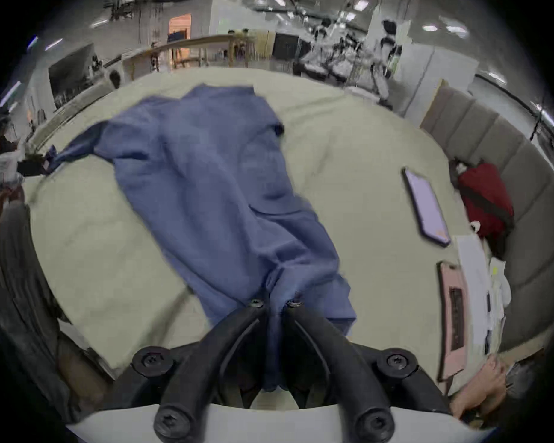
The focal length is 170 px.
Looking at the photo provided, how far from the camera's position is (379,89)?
150.4cm

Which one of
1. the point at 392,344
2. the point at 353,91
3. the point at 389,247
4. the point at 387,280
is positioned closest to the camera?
the point at 392,344

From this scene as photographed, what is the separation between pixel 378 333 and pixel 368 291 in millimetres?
41

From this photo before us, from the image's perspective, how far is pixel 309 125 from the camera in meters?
0.279

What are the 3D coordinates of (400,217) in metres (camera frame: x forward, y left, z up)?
(0.192, -0.168, 0.005)

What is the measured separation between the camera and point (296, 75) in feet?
8.414

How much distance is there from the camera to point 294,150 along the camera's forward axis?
22.5cm

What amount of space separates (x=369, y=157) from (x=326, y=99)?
0.311 metres

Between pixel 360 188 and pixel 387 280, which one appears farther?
pixel 360 188

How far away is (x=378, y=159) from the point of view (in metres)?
0.262

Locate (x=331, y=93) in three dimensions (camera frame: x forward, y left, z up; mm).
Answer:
(506, -209, 488)

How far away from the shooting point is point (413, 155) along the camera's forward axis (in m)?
0.330

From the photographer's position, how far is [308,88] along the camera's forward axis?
0.479m

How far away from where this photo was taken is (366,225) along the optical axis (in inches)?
6.81

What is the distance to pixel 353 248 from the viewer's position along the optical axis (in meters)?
0.155

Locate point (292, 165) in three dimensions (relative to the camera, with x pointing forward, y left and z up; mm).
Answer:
(203, -19, 69)

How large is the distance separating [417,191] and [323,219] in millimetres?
207

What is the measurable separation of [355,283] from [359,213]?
0.271 ft

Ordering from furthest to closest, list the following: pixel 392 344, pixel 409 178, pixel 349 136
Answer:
pixel 349 136, pixel 409 178, pixel 392 344

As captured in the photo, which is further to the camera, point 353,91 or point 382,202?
point 353,91

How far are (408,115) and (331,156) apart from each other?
126.05 inches

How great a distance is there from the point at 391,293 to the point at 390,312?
0.064ft

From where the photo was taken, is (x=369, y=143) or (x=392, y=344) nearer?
(x=392, y=344)
